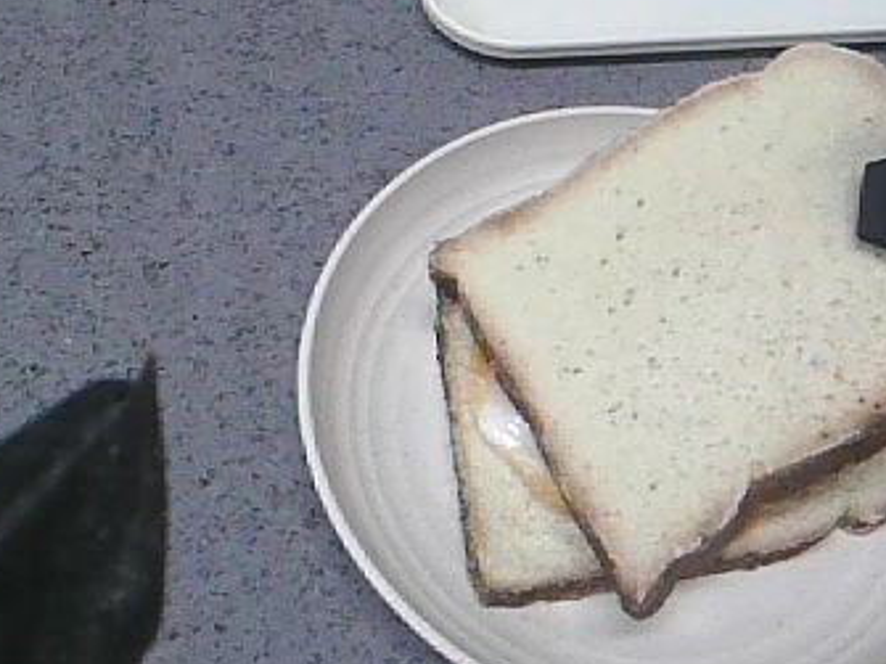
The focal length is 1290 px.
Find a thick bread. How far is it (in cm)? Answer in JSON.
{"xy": [696, 337], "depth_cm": 34.1}
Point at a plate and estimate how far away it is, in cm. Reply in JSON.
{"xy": [768, 649], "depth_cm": 33.7}
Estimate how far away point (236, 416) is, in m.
0.36
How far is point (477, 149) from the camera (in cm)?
40.7
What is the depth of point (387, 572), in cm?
32.0
